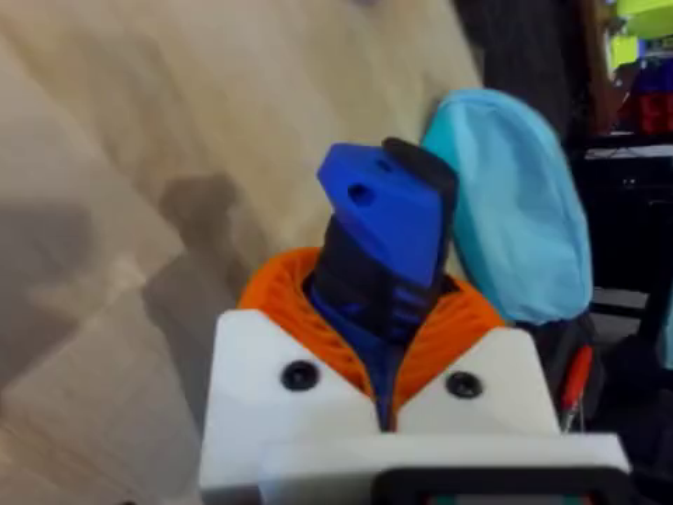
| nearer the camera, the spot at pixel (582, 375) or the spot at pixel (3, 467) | spot at pixel (3, 467) |
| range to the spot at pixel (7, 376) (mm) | 192 |
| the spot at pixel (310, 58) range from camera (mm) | 298 |
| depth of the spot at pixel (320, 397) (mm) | 115 |
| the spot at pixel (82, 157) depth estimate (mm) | 207 |
